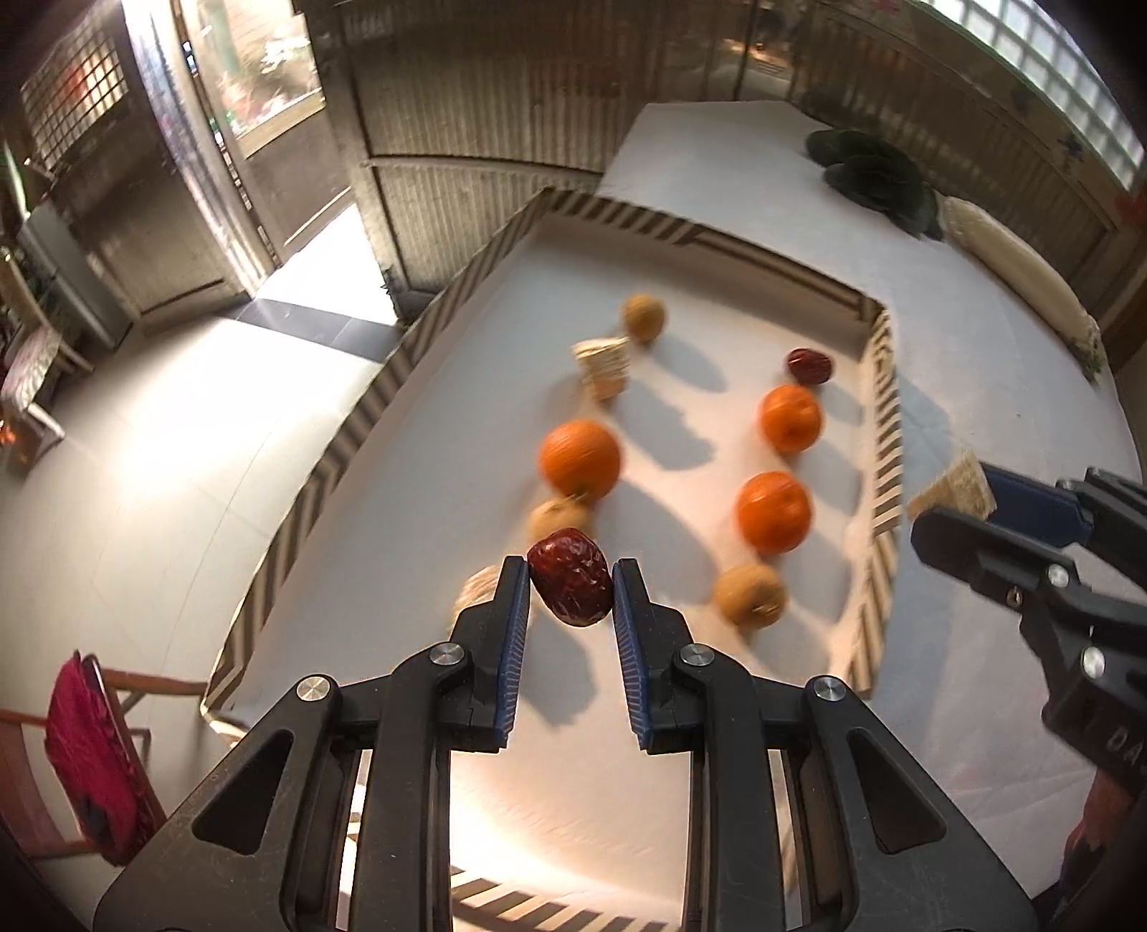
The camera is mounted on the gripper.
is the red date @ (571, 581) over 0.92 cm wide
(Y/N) Y
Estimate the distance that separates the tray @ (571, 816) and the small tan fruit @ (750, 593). 10.9 cm
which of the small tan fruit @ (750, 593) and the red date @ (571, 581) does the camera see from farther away the small tan fruit
